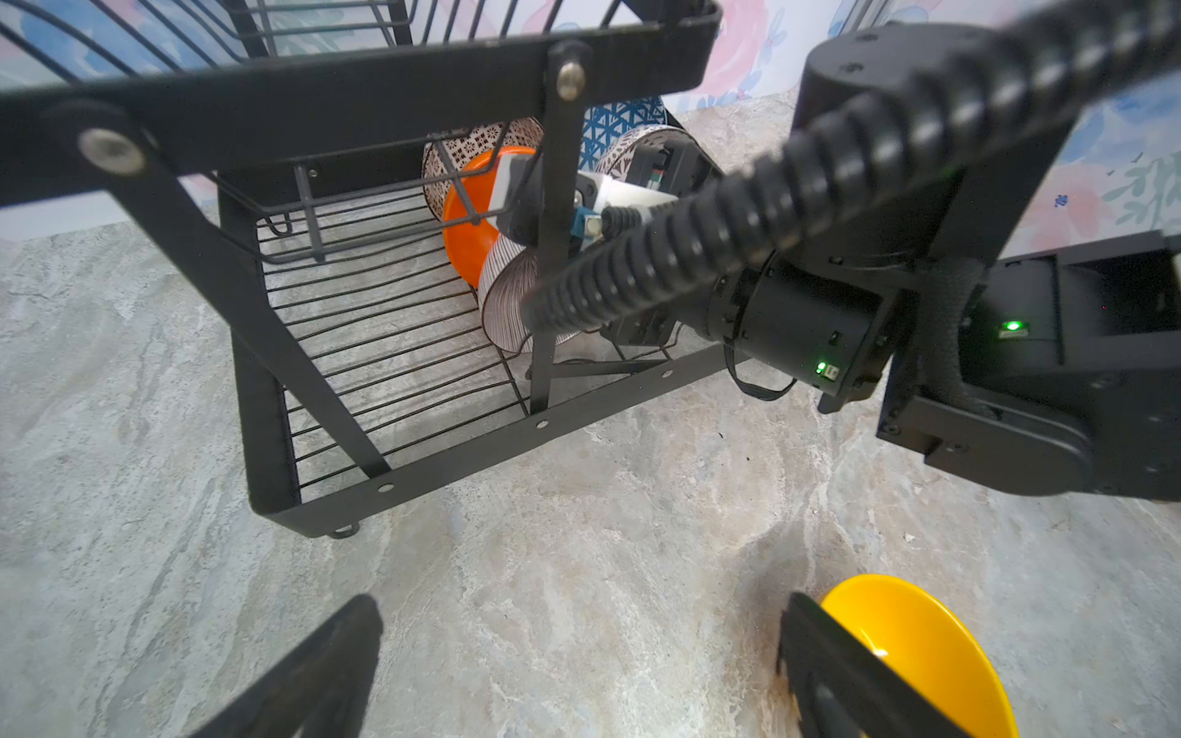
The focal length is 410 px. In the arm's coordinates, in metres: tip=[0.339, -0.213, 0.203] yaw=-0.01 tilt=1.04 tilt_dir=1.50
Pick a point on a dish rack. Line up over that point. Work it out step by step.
Dish rack: at (383, 401)
Going straight down, the gripper lands at: (544, 644)
Error right in the image ≈ -0.129 m
Error up in the image ≈ 0.150 m
Image right, in the arm's axes = (cos(yaw), sin(yaw)) = (cos(-0.01), sin(-0.01)) = (1.000, -0.010)
Image up, in the arm's axes = (-sin(yaw), cos(yaw)) = (0.010, 1.000)
Move = error right × image right + error up × image up = -0.129 × (1.000, -0.010) + 0.150 × (0.010, 1.000) = (-0.128, 0.151) m
Goal = tip + move = (0.339, -0.213) + (-0.128, 0.151) = (0.211, -0.062) m
Distance to move = √((-0.128)² + 0.151²) = 0.198 m
Lined up to begin with (within 0.02 m)? 0.198 ≥ 0.02, so no
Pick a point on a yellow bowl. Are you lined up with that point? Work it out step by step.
Yellow bowl: at (895, 618)
Going straight down, the gripper lands at: (544, 644)
Error right in the image ≈ 0.210 m
Error up in the image ≈ 0.009 m
Image right, in the arm's axes = (cos(yaw), sin(yaw)) = (cos(-0.01), sin(-0.01)) = (1.000, -0.010)
Image up, in the arm's axes = (-sin(yaw), cos(yaw)) = (0.010, 1.000)
Move = error right × image right + error up × image up = 0.210 × (1.000, -0.010) + 0.009 × (0.010, 1.000) = (0.210, 0.007) m
Goal = tip + move = (0.339, -0.213) + (0.210, 0.007) = (0.549, -0.206) m
Distance to move = √(0.210² + 0.007²) = 0.210 m
Lined up (within 0.02 m)? 0.210 ≥ 0.02, so no
